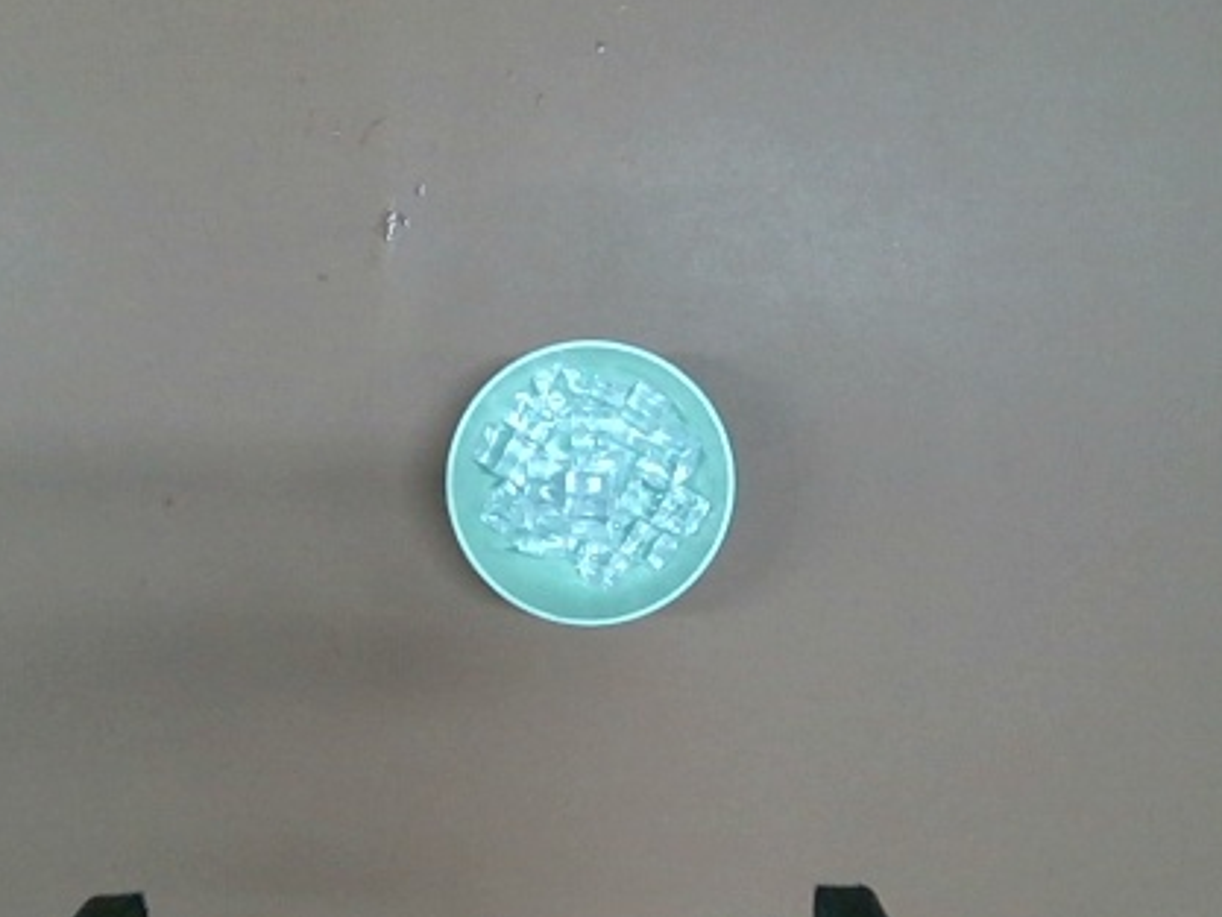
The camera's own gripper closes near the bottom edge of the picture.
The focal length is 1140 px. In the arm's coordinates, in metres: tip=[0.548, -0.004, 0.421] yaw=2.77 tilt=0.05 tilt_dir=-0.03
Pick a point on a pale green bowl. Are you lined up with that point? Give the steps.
Pale green bowl: pixel (470, 496)
Going straight down, the gripper lands at: (562, 513)
Error right in the picture ~ -0.044 m
Error up in the picture ~ 0.010 m
Picture right, in the arm's axes = (cos(yaw), sin(yaw)) = (cos(2.77), sin(2.77)) = (-0.932, 0.363)
Picture up, in the arm's axes = (-sin(yaw), cos(yaw)) = (-0.363, -0.932)
Move = error right * picture right + error up * picture up = -0.044 * (-0.932, 0.363) + 0.010 * (-0.363, -0.932) = (0.037, -0.025) m
Goal = tip + move = (0.548, -0.004) + (0.037, -0.025) = (0.585, -0.029) m
Length of the move = sqrt(0.037**2 + (-0.025)**2) = 0.045 m
Lined up (within 0.02 m)? 0.045 >= 0.02, so no
